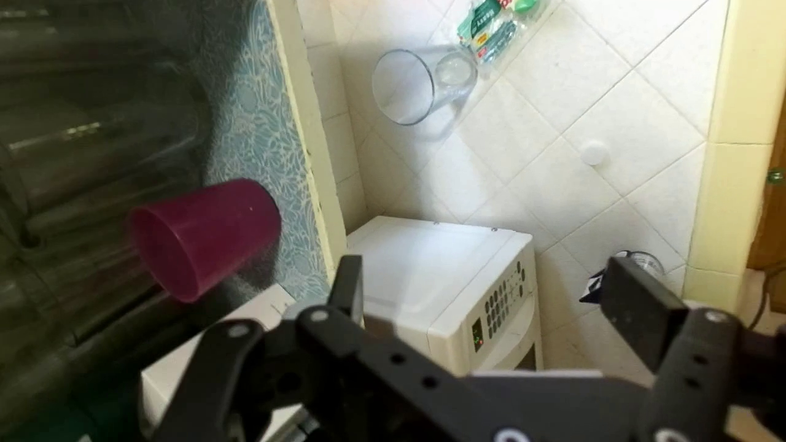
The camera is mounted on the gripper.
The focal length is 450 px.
Query: Suppose the left side of the image were blacked out. Would the blue patterned liner be hidden?
Result: yes
Query: Rotate the picture 90 degrees anticlockwise: which edge, top or bottom, is the red cup now closer to?
Result: bottom
Query: If the red cup were pushed sideways toward the image's nearest edge, would it go left or right?
Result: left
